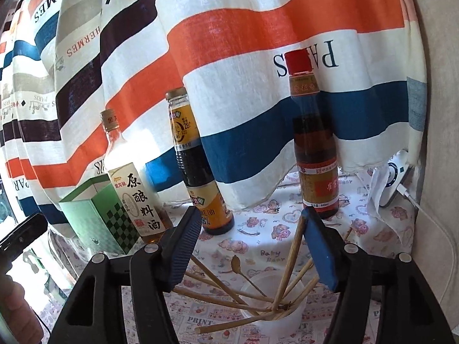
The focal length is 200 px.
For my lab report, what is the width of the red-capped bottle? A rough figure will do. Spell it out.
Six centimetres
For this image, determine the depth of the green checkered box. A rough figure will do. Spell it out.
Twenty-six centimetres
distance camera the plastic cup
A rough figure will do. Spell it out.
Twenty-six centimetres
